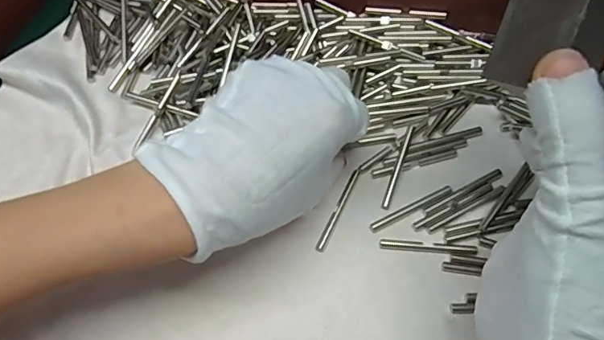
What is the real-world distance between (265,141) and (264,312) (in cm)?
10.4

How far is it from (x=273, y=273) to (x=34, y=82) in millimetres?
202

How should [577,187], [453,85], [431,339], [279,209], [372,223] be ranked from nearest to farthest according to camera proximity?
[577,187], [279,209], [431,339], [372,223], [453,85]

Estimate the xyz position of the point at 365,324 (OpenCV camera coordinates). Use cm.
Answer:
(3.4, 8.2, 25.6)

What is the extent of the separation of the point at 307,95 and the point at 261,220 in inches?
2.41

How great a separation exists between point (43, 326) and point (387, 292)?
18.7 cm

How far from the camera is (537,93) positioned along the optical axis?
15.3 centimetres

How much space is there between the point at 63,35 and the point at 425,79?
254 mm

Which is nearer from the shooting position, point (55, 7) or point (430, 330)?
point (430, 330)

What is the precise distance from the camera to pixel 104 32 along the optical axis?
0.34m

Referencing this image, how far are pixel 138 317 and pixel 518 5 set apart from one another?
232 millimetres

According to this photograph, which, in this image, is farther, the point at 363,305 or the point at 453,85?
the point at 453,85

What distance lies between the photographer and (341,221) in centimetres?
27.9

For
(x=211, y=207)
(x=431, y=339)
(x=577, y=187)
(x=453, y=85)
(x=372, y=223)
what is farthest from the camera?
(x=453, y=85)

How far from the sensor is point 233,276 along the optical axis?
0.27 metres

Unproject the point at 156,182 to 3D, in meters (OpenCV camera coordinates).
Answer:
(-0.061, 0.005, 0.201)

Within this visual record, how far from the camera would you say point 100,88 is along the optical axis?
32.3 centimetres

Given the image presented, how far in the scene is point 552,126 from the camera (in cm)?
14.8

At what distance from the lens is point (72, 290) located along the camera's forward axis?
263 mm

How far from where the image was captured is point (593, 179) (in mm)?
145

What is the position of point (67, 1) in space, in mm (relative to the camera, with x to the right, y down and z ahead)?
(-173, -125, 353)

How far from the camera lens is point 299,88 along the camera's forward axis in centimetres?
22.2

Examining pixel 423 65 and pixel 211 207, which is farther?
pixel 423 65
